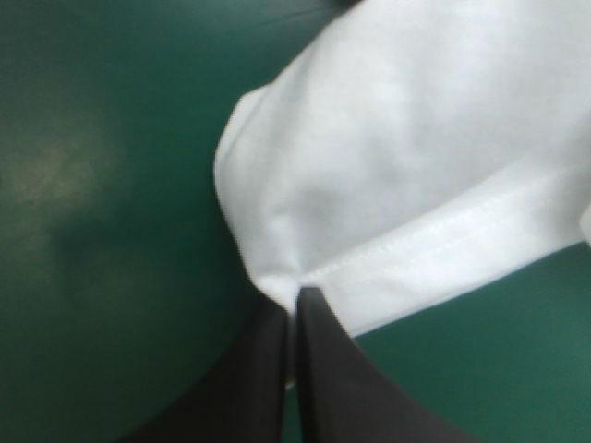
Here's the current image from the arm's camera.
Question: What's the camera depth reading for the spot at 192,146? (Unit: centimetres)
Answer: 10.0

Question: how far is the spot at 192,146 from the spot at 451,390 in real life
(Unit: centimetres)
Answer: 9.7

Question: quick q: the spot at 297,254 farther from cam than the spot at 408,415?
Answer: yep

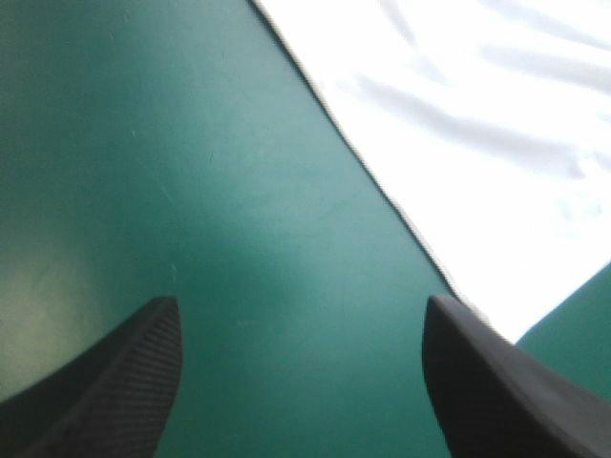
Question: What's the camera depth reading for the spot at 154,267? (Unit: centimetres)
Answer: 26.7

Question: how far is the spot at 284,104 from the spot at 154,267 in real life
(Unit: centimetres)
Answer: 12.0

